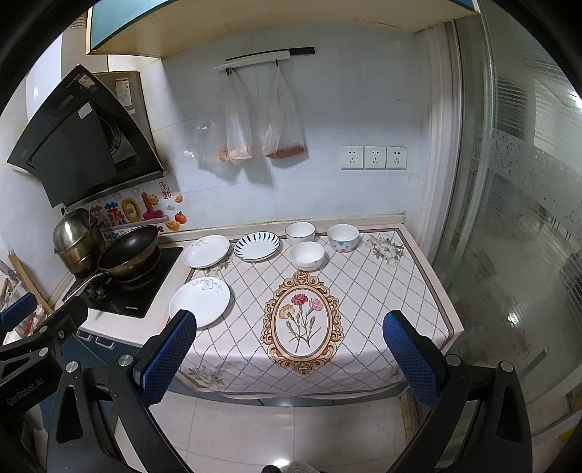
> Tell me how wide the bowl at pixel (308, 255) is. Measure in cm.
around 11.3 cm
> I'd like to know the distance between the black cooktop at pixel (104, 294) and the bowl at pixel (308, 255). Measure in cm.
around 87.7 cm
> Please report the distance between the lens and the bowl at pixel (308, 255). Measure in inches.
around 30.0 in
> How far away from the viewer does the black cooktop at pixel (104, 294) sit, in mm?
around 699 mm
